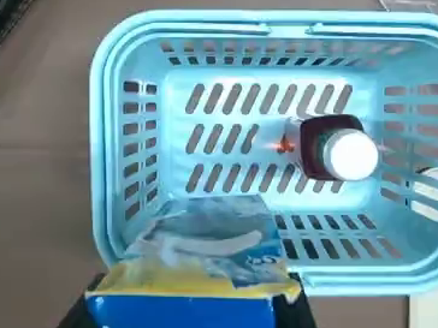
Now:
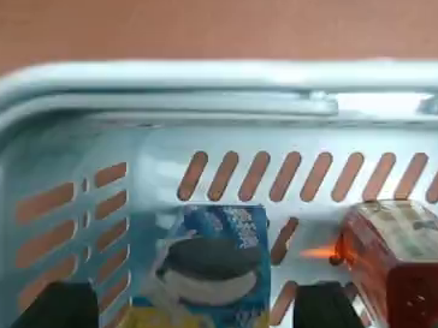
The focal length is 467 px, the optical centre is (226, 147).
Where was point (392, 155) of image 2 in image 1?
[313, 86]
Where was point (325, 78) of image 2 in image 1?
[263, 17]
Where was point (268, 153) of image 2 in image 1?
[240, 84]
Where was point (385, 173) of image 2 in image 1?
[309, 97]
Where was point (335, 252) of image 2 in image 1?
[280, 146]
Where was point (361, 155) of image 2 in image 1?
[295, 86]
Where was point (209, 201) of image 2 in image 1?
[205, 114]
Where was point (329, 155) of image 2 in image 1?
[276, 86]
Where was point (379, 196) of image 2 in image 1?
[306, 111]
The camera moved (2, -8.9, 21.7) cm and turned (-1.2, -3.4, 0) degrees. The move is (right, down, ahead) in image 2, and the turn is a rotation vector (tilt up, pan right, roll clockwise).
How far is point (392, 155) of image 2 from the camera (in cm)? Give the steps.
In image 1: (313, 86)
Lens distortion: small
Without the rotation = (313, 86) rotated by (1.2, 3.4, 0) degrees = (342, 75)
Parallax in y = 75 − 155 = -80 px
Pixels from centre = 75 − 147 = -72 px
Depth = (focal length × move down − pixels from centre × move ahead) / parallax = (467 × (-8.9) − (-72) × 21.7) / (-80) = (-4156.3 − (-1562.4)) / (-80) = -2593.9 / (-80) = 32.4 cm
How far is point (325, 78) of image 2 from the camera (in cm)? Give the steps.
In image 1: (263, 17)
Lens distortion: small
Without the rotation = (263, 17) rotated by (1.2, 3.4, 0) degrees = (291, 6)
Parallax in y = 6 − 78 = -72 px
Pixels from centre = 6 − 147 = -141 px
Depth = (focal length × move down − pixels from centre × move ahead) / parallax = (467 × (-8.9) − (-141) × 21.7) / (-72) = (-4156.3 − (-3059.7)) / (-72) = -1096.6 / (-72) = 15.2 cm
